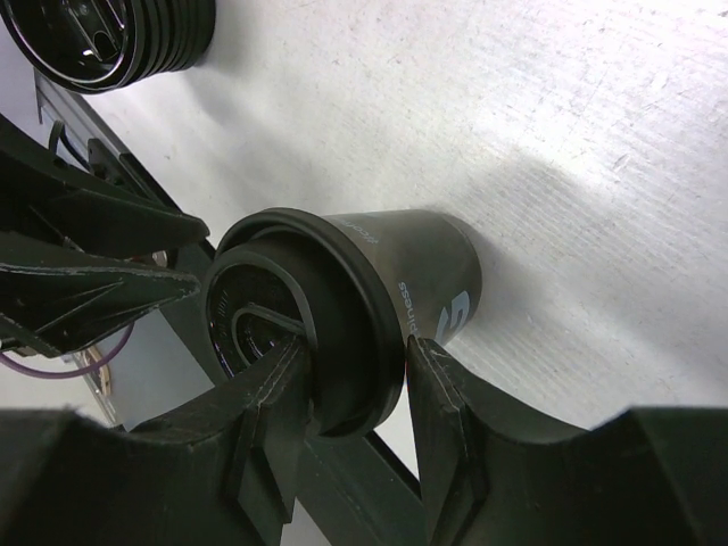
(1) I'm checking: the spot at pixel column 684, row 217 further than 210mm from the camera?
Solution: no
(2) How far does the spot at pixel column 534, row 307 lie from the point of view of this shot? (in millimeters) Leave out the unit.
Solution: 200
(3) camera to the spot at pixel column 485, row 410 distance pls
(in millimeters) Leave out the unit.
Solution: 82
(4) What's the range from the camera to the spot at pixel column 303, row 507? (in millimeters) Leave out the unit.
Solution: 397
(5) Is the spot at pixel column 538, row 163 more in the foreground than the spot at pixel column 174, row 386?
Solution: yes
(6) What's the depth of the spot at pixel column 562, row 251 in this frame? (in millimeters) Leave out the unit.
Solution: 186
